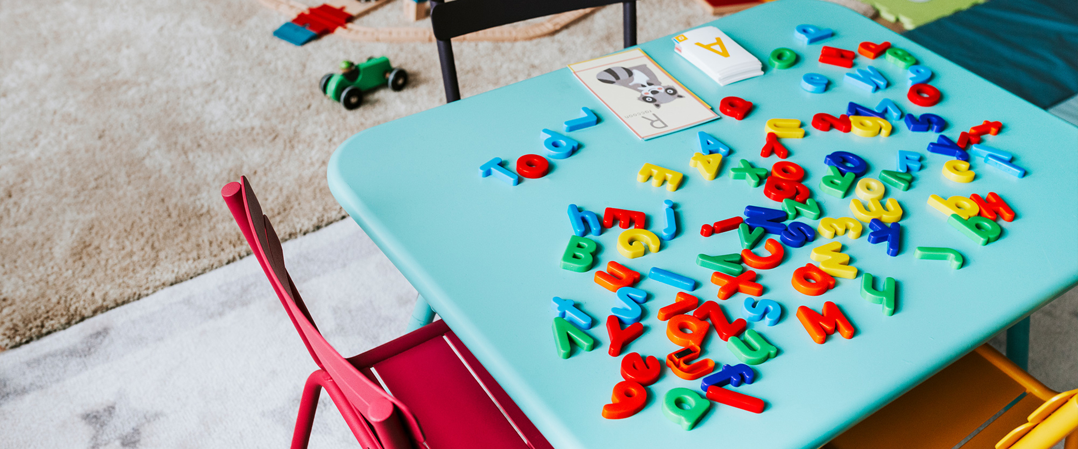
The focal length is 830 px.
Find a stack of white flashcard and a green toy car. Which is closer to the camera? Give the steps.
Stack of white flashcard: pixel (717, 55), depth ≈ 73.7 cm
Green toy car: pixel (361, 80), depth ≈ 133.7 cm
Comparison: 73.7 < 133.7
Closer: stack of white flashcard
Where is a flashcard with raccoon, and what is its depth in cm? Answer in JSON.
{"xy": [642, 94], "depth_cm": 70.9}
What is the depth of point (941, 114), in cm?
69.5
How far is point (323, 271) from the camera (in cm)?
105.6
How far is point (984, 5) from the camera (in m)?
1.517
